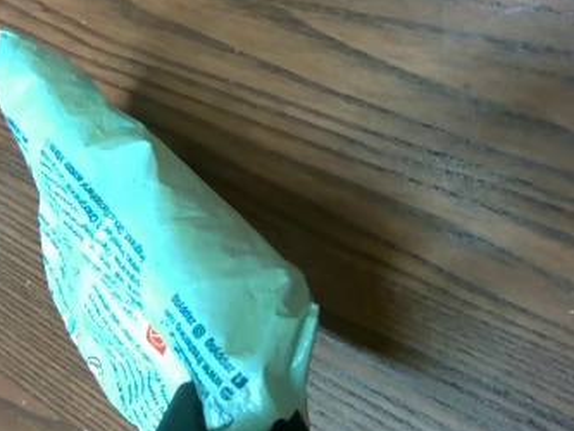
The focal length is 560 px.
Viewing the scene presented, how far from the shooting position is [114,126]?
12.3 centimetres

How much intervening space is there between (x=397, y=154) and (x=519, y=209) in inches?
1.24

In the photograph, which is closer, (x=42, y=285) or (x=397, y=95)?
(x=397, y=95)

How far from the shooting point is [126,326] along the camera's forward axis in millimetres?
102

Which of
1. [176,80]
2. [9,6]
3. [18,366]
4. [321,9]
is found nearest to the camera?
[321,9]

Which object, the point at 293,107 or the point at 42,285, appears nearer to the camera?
the point at 293,107

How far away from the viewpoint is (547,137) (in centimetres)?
12.9

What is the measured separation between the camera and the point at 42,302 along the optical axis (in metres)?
0.204

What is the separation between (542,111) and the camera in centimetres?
12.9

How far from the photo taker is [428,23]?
0.445 feet

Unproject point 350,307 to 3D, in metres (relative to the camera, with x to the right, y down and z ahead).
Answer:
(0.017, 0.025, 0.154)

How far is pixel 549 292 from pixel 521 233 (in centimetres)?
1.5

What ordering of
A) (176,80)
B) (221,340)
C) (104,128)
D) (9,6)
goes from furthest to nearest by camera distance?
(9,6), (176,80), (104,128), (221,340)

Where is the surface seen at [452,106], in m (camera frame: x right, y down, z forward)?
(0.039, -0.026, 0.136)

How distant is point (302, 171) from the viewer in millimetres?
154

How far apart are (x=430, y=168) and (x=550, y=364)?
0.178 feet

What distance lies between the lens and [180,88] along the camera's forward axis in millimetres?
166

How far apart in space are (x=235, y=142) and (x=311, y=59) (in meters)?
0.032

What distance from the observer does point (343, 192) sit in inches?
5.92

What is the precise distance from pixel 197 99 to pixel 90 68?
0.043 m

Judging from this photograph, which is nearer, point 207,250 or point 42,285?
point 207,250

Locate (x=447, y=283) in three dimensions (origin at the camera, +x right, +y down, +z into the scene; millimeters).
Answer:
(40, 17, 143)

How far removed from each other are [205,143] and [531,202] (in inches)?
3.50
